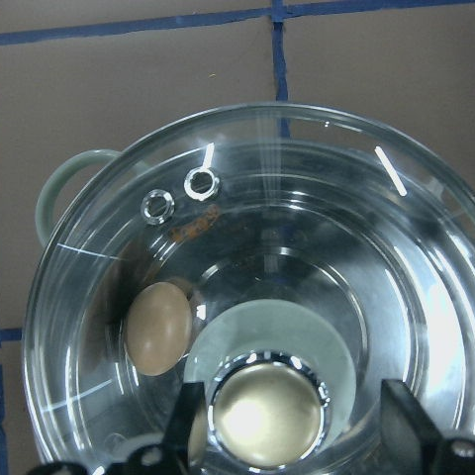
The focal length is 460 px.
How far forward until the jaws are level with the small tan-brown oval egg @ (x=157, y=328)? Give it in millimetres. 123 millimetres in the pointing direction.
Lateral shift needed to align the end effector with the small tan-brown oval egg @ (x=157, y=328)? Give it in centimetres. My estimate is 7.4 centimetres left.
